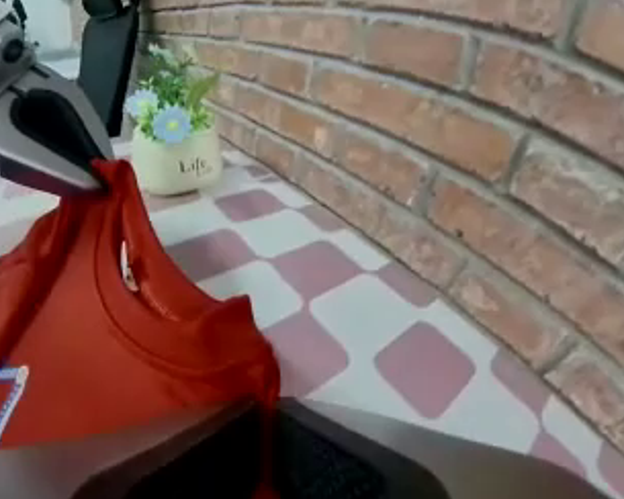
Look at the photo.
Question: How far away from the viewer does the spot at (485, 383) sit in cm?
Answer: Looks like 24 centimetres.

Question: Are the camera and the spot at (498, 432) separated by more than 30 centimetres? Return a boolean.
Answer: false

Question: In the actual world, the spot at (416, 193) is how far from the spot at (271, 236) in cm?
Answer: About 16 centimetres apart.

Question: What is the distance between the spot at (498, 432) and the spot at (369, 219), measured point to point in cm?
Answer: Approximately 25 centimetres.

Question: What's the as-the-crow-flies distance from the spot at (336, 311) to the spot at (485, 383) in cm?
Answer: About 14 centimetres apart.

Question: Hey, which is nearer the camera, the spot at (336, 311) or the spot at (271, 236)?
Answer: It's the spot at (336, 311).

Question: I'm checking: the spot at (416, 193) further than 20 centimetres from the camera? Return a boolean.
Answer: true

